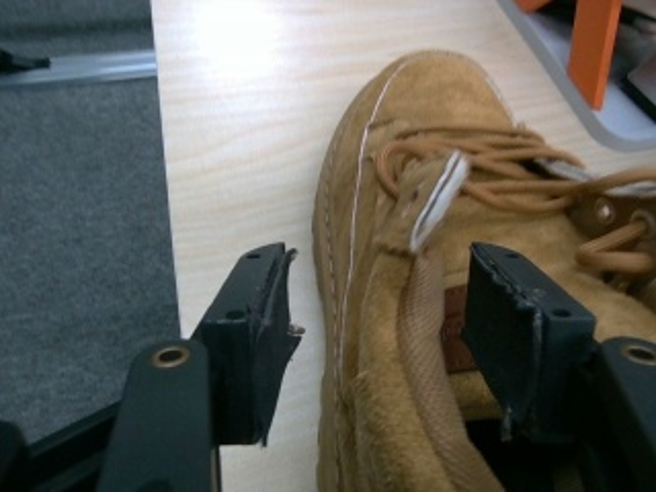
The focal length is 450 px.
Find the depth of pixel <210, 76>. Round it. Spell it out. thirty centimetres
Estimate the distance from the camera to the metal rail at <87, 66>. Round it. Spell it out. one hundred twenty centimetres
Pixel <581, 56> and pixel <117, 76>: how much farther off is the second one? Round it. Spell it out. ninety-one centimetres
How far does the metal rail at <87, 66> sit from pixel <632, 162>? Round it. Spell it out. one hundred thirty centimetres
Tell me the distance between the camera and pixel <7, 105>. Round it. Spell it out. one hundred fifteen centimetres
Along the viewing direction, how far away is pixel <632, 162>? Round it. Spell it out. thirty centimetres
